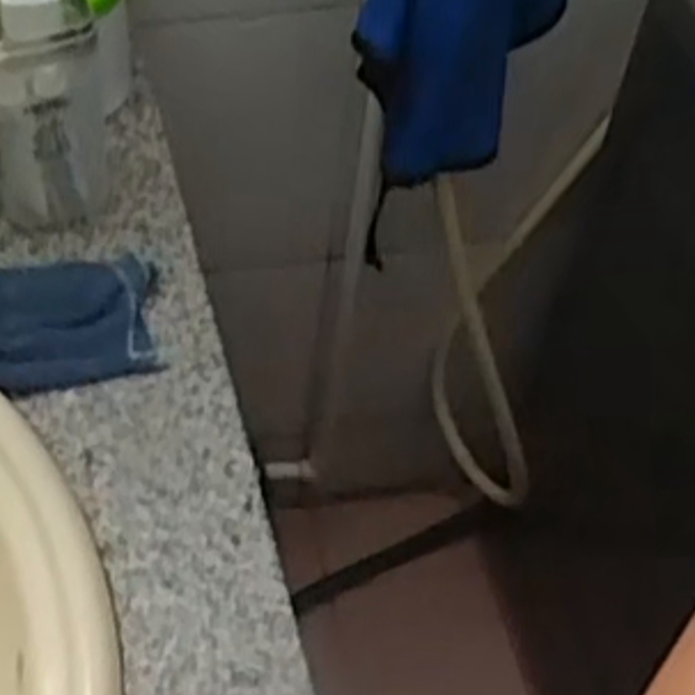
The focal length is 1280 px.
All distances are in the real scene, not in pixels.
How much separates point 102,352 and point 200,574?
0.489 feet

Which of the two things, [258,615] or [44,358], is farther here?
[44,358]

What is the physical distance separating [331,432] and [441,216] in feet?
1.061

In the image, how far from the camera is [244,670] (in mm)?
632

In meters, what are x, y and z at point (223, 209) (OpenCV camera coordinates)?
(-0.112, -0.124, 1.152)

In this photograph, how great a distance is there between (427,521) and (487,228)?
1.579 ft

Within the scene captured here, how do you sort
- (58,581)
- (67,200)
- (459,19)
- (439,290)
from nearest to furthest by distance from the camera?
(58,581) < (67,200) < (459,19) < (439,290)

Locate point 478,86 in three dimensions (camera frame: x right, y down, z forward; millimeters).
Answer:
(105, -212, 1052)

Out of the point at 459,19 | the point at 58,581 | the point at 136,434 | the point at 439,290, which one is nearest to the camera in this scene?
the point at 58,581

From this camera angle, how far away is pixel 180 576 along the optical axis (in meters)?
0.660

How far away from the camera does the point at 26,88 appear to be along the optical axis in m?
0.709

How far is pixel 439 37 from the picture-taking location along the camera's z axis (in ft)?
3.245

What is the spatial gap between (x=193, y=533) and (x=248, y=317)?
24.61 inches

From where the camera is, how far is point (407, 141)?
1.092m

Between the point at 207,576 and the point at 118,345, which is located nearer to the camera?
the point at 207,576

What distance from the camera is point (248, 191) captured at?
1132 mm

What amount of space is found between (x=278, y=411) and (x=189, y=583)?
73.3 cm

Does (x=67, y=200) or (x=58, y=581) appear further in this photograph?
(x=67, y=200)

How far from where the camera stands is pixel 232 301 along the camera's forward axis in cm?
126.8

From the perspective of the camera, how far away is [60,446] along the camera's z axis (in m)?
0.703

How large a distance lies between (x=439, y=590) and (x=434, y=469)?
0.147m

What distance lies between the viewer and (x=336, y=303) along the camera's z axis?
4.222 feet

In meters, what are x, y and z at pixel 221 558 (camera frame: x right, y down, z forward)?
(-0.067, 0.112, 0.672)
